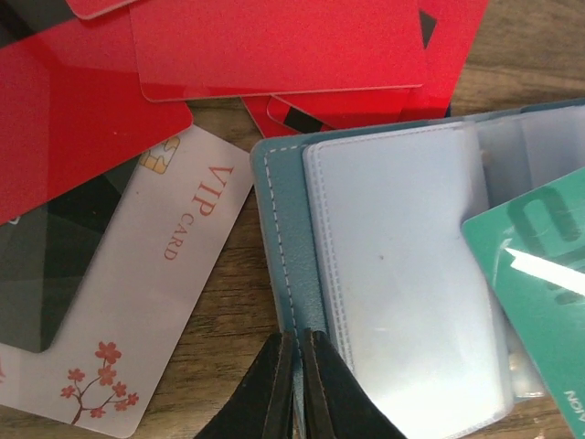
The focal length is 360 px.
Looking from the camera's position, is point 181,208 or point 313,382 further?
point 181,208

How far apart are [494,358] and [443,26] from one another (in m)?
0.108

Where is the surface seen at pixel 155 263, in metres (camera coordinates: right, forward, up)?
(-0.039, 0.098, -0.011)

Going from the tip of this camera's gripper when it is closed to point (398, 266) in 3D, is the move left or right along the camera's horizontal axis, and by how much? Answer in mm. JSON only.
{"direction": "right", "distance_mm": 28}

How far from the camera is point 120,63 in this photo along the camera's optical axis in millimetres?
93

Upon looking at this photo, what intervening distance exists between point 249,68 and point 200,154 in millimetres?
28

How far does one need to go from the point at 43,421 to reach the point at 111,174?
2.63 inches

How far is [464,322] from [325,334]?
0.046m

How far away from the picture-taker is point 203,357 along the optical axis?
0.103m

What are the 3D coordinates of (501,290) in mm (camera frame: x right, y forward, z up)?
(61, 106, -20)

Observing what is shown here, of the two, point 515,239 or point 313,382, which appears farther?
point 515,239

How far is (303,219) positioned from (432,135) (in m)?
0.045

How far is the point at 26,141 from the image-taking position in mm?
89

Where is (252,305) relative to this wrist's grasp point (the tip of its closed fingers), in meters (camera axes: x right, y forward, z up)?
(-0.013, 0.011, 0.010)

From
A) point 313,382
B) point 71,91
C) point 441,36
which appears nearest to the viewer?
point 313,382

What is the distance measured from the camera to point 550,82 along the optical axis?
0.436ft

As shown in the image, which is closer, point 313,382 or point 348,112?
point 313,382

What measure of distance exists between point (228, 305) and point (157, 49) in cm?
7.3

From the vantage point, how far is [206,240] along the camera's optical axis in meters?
0.101

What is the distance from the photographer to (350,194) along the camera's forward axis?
96mm

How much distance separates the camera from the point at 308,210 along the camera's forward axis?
95mm

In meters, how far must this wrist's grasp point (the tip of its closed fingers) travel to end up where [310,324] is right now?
0.008

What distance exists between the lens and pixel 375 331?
0.099 meters

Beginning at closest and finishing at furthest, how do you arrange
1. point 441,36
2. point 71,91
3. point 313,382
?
point 313,382 → point 71,91 → point 441,36

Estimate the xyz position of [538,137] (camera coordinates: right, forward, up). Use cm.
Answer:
(7.8, 11.3, 2.7)

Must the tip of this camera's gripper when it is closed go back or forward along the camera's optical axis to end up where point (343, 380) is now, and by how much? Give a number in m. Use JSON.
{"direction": "back", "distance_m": 0.028}

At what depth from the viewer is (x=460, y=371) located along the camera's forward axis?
0.107 m
